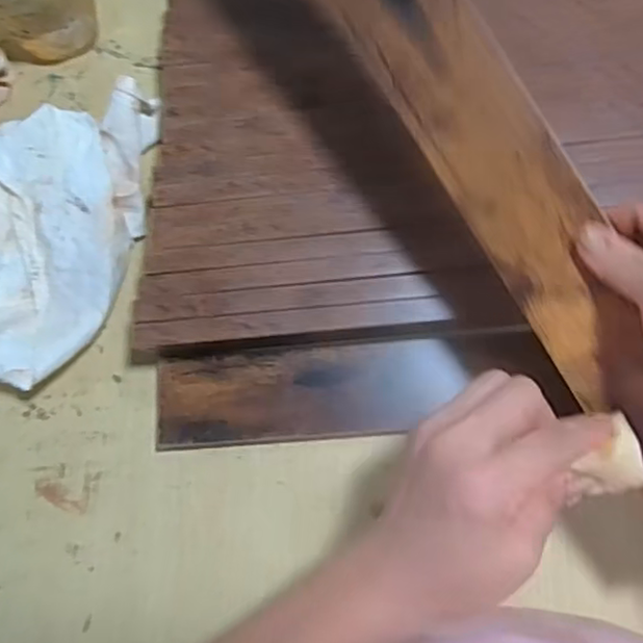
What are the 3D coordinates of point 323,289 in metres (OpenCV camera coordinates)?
(0.002, -0.024, 0.452)

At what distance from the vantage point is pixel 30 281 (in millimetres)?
509

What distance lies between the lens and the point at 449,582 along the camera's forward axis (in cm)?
31.3

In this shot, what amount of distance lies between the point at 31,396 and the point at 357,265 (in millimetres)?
268

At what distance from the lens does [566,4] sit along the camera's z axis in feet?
1.49

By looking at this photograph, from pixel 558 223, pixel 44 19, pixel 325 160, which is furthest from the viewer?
pixel 44 19

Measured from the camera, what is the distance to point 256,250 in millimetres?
459

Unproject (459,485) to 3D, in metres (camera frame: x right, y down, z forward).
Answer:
(0.061, 0.069, 0.305)

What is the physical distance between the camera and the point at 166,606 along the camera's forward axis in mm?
496

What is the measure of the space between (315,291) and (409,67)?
0.17 m

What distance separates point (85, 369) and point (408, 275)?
0.26 metres

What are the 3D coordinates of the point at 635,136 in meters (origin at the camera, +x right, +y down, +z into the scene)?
(0.216, -0.128, 0.439)

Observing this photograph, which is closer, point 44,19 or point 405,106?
point 405,106

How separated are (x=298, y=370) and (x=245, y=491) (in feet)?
0.30

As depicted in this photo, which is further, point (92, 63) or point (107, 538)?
point (92, 63)

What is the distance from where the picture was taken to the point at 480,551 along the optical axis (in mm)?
309

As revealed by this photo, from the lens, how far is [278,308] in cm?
45.4

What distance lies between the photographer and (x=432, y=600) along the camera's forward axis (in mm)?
320

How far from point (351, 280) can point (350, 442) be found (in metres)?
0.12

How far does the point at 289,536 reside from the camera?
0.49 metres

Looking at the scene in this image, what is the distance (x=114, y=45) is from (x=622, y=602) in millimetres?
577

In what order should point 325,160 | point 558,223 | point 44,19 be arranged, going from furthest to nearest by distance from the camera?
point 44,19
point 325,160
point 558,223
